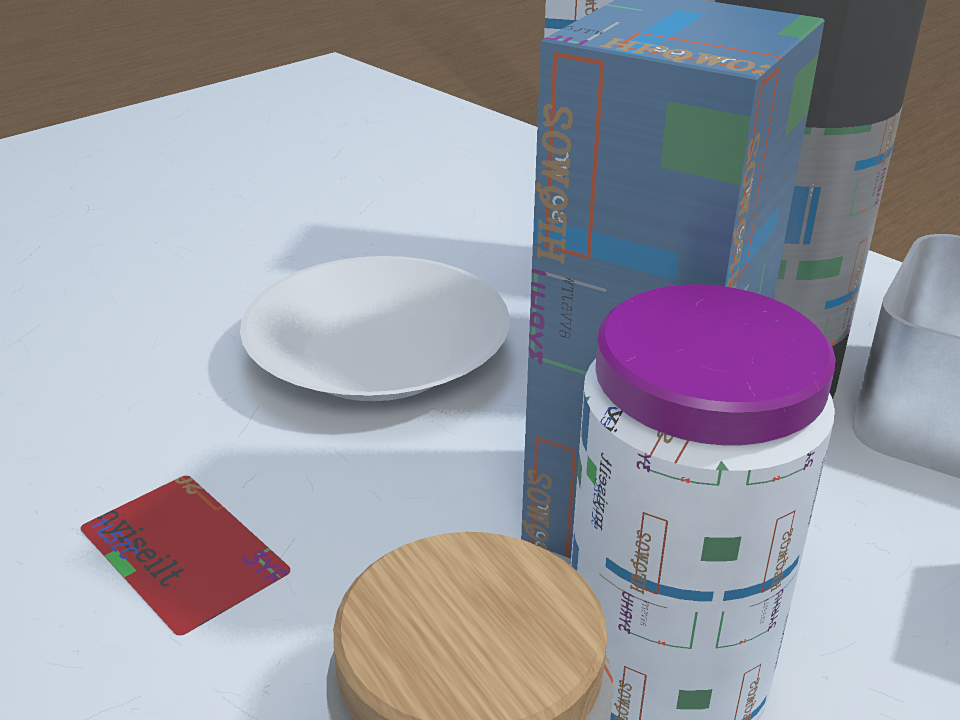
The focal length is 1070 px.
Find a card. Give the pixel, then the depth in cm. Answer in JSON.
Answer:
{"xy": [184, 553], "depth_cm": 45.6}

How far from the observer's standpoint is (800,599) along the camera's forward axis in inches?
17.25

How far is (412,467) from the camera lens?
1.665ft

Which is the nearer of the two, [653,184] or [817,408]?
[817,408]

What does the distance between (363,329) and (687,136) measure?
302 millimetres

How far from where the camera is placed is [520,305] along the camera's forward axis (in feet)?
2.084

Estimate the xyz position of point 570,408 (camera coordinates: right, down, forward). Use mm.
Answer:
(35, 19, 416)

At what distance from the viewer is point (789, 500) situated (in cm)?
31.5

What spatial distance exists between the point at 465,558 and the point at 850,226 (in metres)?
0.290

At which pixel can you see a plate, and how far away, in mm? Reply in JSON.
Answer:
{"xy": [375, 326], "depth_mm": 606}

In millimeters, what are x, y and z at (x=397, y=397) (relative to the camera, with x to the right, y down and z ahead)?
(-42, 19, 548)

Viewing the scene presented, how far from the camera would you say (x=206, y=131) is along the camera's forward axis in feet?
2.832

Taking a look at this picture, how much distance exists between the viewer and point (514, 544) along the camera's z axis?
28.6 cm

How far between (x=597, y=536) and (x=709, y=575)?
1.47 inches

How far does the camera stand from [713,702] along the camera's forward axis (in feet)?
1.171

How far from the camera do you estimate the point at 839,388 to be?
1.856ft

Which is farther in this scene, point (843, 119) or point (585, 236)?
point (843, 119)

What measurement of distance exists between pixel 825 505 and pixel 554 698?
281 millimetres

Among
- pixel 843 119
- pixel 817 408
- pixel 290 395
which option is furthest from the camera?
pixel 290 395
